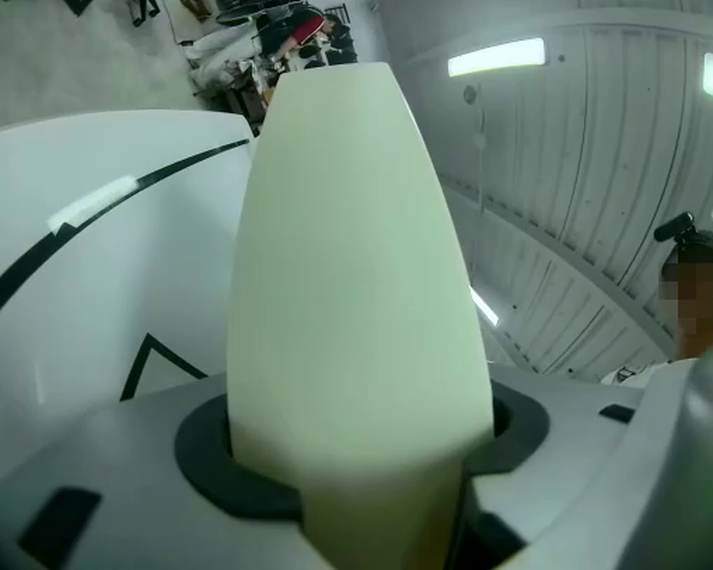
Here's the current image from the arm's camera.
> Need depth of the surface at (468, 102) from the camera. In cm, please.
Approximately 145.3cm.
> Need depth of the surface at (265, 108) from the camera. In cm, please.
Approximately 145.3cm.
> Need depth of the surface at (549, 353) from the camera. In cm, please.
Approximately 220.1cm.
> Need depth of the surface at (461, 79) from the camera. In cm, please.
Approximately 166.8cm.
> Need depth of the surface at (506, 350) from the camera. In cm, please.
Approximately 300.8cm.
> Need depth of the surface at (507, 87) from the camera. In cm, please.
Approximately 123.6cm.
